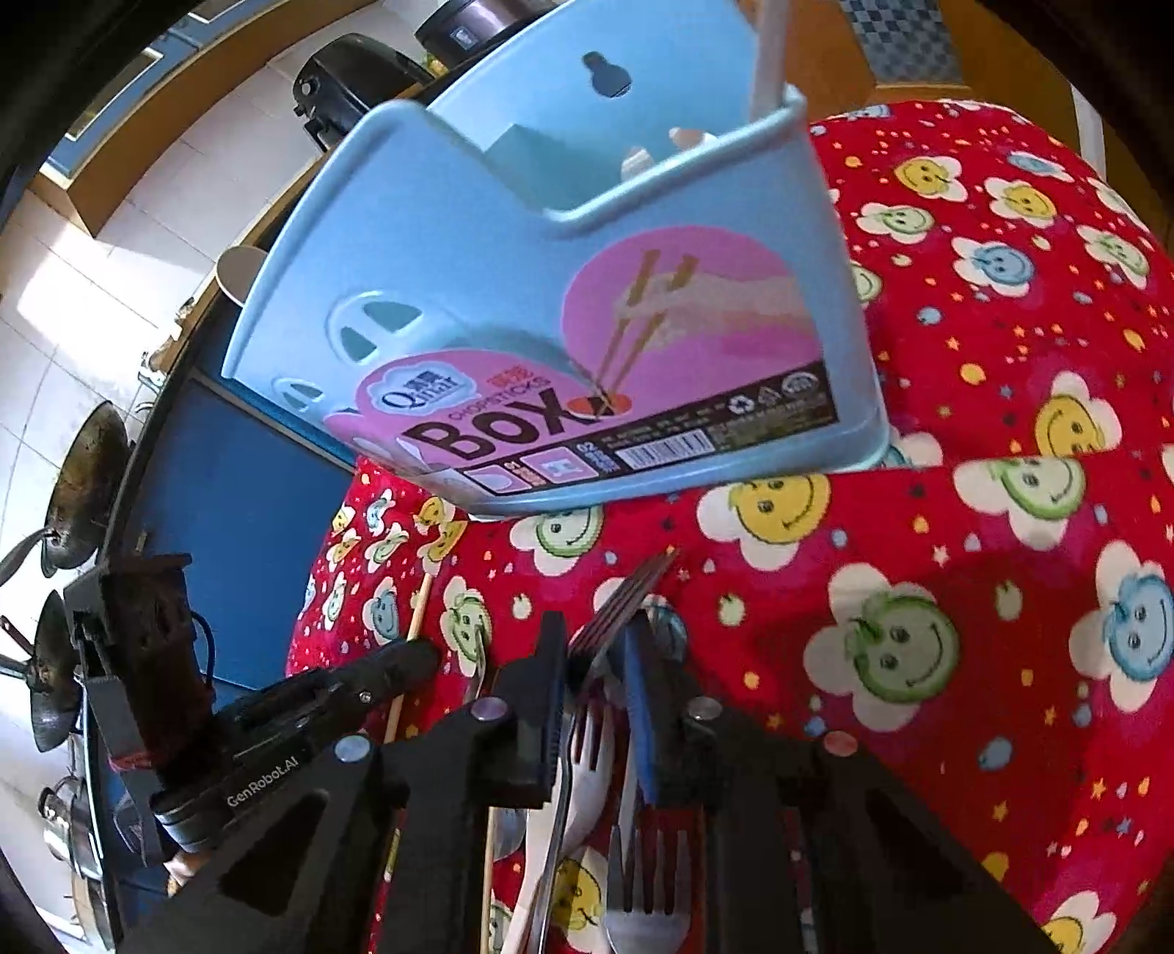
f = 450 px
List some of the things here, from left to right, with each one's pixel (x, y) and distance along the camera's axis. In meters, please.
1. light blue plastic box: [469, 220], 0.062 m
2. metal spoon: [511, 827], 0.126 m

